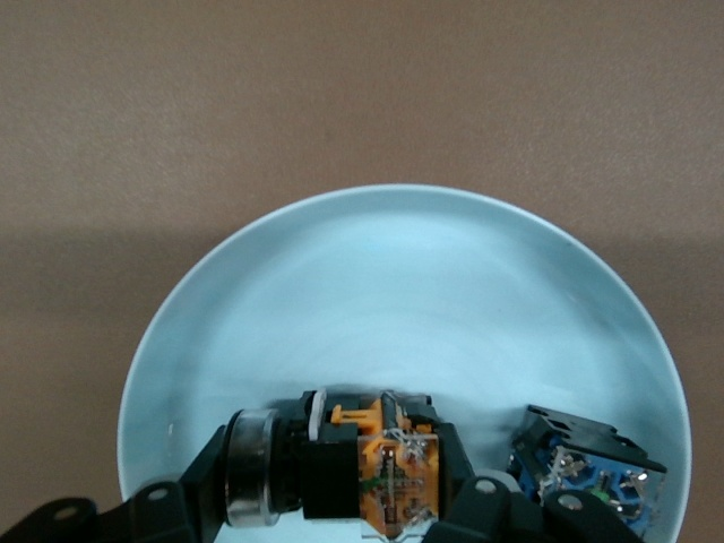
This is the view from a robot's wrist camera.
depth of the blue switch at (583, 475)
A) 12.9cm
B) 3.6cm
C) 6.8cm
A

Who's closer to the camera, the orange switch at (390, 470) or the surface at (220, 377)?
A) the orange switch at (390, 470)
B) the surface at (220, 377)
A

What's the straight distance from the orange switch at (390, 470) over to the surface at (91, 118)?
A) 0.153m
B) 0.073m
A

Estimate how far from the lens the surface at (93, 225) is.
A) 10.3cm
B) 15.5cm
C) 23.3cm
B

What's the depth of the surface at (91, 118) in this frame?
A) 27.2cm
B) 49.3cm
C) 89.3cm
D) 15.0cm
D

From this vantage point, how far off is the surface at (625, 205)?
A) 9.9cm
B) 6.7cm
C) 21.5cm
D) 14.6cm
D

